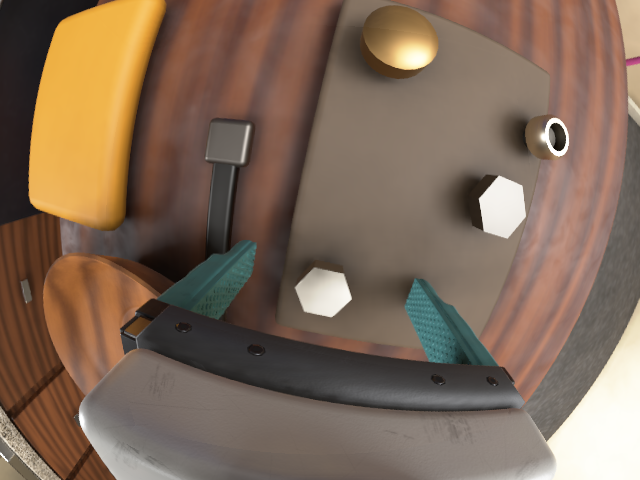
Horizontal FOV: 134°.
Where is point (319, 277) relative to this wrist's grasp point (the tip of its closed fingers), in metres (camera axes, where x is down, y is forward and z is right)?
(-0.002, -0.020, -0.010)

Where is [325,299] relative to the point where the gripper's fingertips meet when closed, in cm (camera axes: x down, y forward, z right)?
(1.2, -1.6, -0.6)

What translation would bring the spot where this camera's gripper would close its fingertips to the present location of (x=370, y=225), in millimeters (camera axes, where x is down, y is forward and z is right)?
(-35, -5, 24)

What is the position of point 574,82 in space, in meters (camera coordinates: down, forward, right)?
(-0.158, 0.155, 0.256)

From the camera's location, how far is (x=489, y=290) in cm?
18.8

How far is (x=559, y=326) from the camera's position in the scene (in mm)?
225

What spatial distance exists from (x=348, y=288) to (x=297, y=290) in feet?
0.104

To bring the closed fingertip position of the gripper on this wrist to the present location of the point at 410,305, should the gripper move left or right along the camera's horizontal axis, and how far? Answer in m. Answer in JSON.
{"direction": "right", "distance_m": 0.052}

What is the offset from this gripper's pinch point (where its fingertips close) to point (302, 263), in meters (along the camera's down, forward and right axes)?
(-0.009, 0.004, -0.021)

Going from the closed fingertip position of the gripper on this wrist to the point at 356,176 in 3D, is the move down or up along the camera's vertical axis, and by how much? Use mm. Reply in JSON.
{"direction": "up", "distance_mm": 66}

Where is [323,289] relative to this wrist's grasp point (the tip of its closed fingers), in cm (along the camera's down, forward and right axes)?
(0.5, -1.8, -0.7)

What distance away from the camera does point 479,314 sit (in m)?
0.194

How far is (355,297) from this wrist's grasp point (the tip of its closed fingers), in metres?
0.025

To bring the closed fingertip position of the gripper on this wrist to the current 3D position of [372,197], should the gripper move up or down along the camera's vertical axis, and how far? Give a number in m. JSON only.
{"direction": "up", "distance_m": 0.053}

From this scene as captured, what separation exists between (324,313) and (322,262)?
0.033 meters

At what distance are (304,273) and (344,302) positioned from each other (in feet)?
0.103

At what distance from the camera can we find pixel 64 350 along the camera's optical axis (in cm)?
19.7

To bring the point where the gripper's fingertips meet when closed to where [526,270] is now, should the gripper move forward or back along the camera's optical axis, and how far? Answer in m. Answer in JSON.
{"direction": "forward", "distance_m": 0.025}

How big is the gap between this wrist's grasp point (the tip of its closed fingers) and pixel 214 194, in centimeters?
10.5

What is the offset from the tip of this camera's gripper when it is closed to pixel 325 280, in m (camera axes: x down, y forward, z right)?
(-0.001, -0.020, -0.006)
